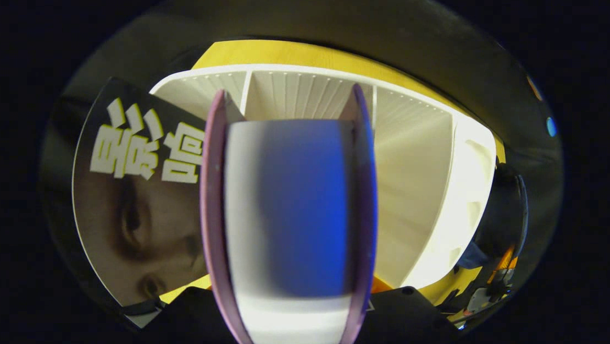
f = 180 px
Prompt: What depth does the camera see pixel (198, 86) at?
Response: approx. 96 mm

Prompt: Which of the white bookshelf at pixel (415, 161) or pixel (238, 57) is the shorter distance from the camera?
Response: the white bookshelf at pixel (415, 161)

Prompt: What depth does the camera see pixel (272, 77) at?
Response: approx. 99 mm

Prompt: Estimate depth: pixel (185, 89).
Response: approx. 94 mm

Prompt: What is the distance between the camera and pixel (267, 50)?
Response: approx. 264 mm

